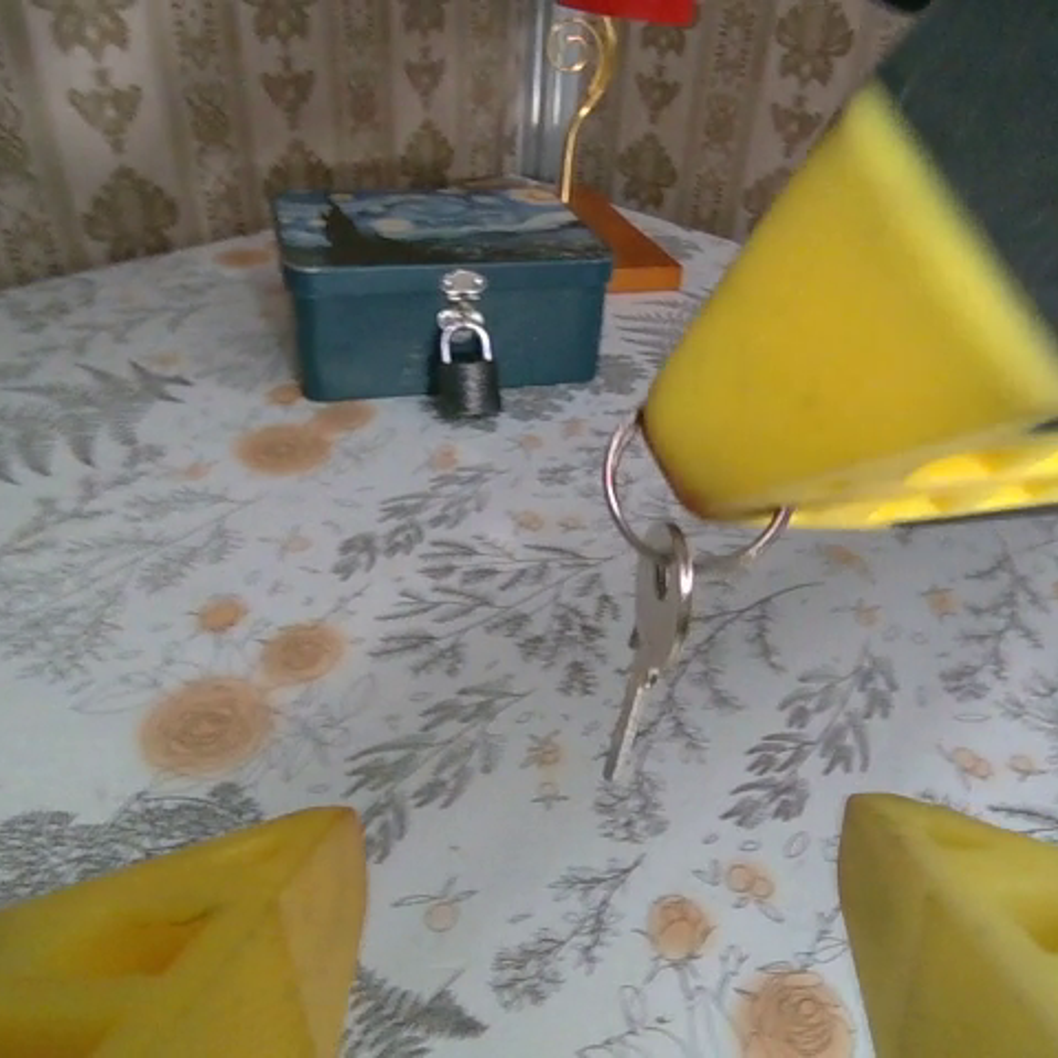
- depth to the blue tin near (369, 254): 43.2 cm
- the padlock near (468, 384) long side: 5.2 cm
- the padlock near (468, 384) distance from lens: 44.5 cm
- the padlock near (468, 384) - width: 3.1 cm
- spatial distance the blue tin near (369, 254) to the padlock near (468, 384): 8.1 cm
